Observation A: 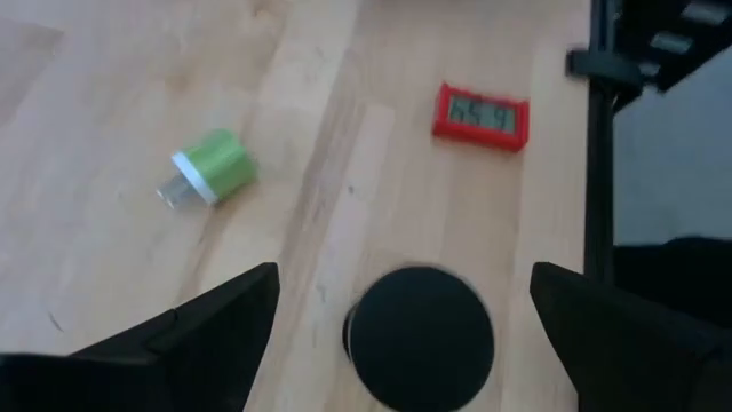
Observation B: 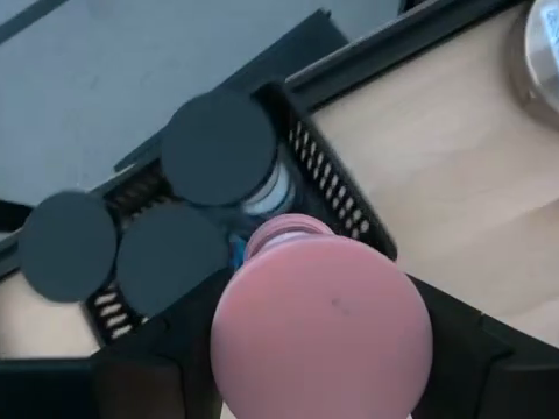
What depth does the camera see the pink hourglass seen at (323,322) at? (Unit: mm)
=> About 71 mm.
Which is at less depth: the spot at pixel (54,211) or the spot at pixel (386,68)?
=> That would be the spot at pixel (54,211).
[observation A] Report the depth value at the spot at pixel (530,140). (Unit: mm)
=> Estimated at 256 mm.
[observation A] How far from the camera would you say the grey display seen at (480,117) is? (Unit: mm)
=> Close to 243 mm.
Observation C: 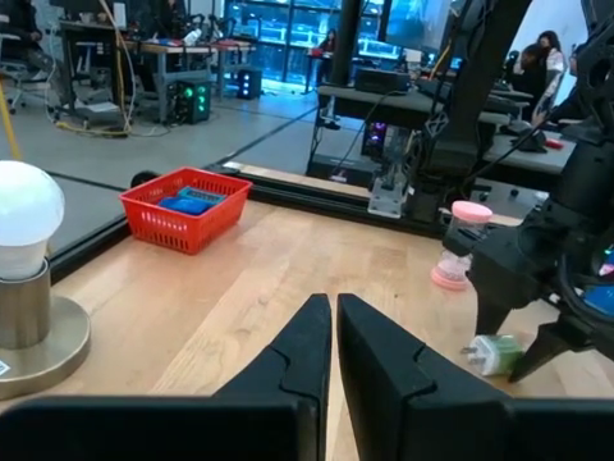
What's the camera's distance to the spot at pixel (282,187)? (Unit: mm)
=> Close to 704 mm.
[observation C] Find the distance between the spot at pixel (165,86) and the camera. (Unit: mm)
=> Maybe 4143 mm.
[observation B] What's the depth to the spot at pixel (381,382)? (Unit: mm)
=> Approximately 70 mm.
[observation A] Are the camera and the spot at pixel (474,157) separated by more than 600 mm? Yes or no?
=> no
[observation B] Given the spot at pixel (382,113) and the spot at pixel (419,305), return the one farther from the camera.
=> That's the spot at pixel (382,113).
